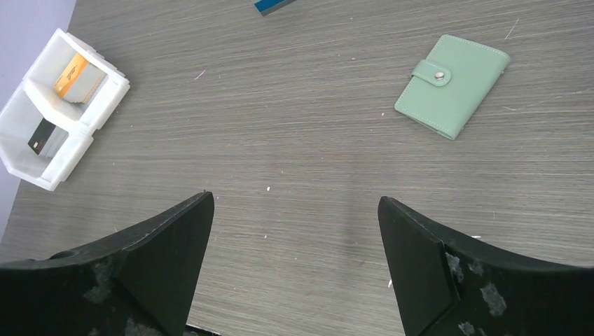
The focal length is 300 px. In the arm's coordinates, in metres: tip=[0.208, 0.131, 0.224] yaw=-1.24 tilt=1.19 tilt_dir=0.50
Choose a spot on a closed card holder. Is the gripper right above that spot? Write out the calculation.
Closed card holder: pixel (452, 86)
Going straight down, the gripper lands at: (371, 232)
Gap right in the picture ≈ 0.100 m
Gap up in the picture ≈ 0.154 m
Picture right, in the arm's axes = (cos(yaw), sin(yaw)) = (cos(-1.24), sin(-1.24)) = (0.325, -0.946)
Picture up, in the arm's axes = (-sin(yaw), cos(yaw)) = (0.946, 0.325)
Move = gap right · picture right + gap up · picture up = 0.100 · (0.325, -0.946) + 0.154 · (0.946, 0.325) = (0.178, -0.045) m
Goal = tip + move = (0.208, 0.131) + (0.178, -0.045) = (0.386, 0.086) m
Distance to move = √(0.178² + (-0.045)²) = 0.184 m
Lined up (within 0.02 m)? 0.184 ≥ 0.02, so no
